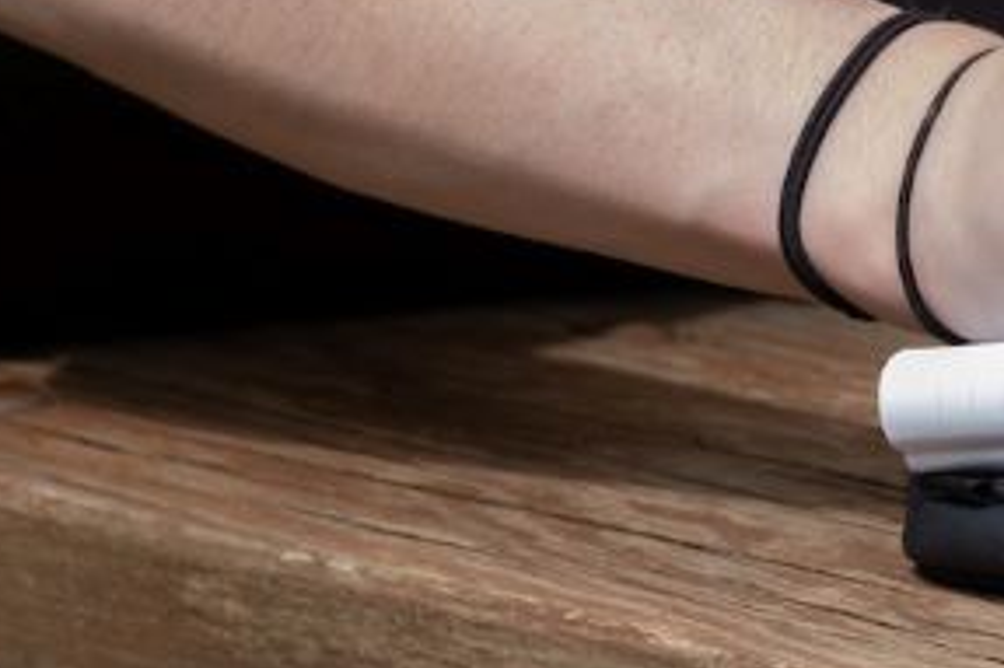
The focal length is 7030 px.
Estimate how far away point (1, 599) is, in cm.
144.3
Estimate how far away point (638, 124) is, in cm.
139.1
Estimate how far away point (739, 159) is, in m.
1.386
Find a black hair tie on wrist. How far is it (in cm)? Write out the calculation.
Position in the image: (816, 141)
Endpoints: (806, 292), (897, 12)
Span in the image = sqrt((897 - 806)^2 + (292 - 12)^2) = 294 px
Physical span ≈ 5.8 cm
Distance from the camera = focal length * physical span / span in the image = 7030 * 5.8 / 294 = 138.7 cm
